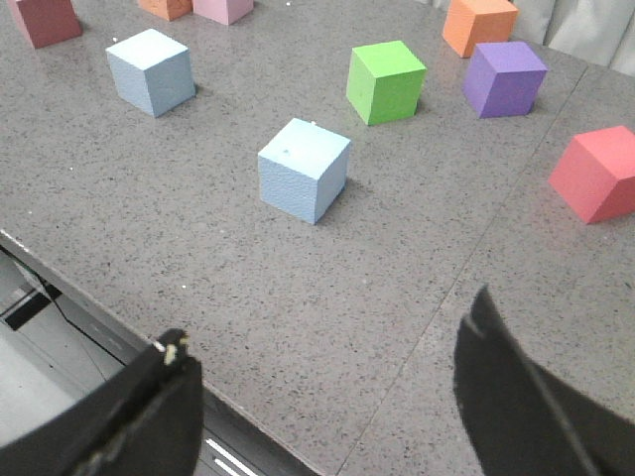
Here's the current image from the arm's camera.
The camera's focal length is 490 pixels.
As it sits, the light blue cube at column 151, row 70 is 0.058 m tall.
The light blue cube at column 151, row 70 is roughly 0.090 m across.
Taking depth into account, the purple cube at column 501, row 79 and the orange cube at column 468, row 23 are 0.135 m apart.
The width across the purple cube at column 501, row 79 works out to 0.087 m.
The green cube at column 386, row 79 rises 0.062 m from the table.
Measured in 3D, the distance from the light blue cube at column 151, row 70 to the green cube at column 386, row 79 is 0.239 m.
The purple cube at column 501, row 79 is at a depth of 0.529 m.
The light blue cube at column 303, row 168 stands 0.061 m high.
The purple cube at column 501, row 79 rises 0.061 m from the table.
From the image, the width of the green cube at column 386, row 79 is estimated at 0.089 m.
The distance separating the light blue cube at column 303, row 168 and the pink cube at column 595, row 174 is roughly 0.266 m.
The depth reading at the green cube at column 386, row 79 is 0.506 m.
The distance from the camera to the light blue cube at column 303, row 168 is 0.408 m.
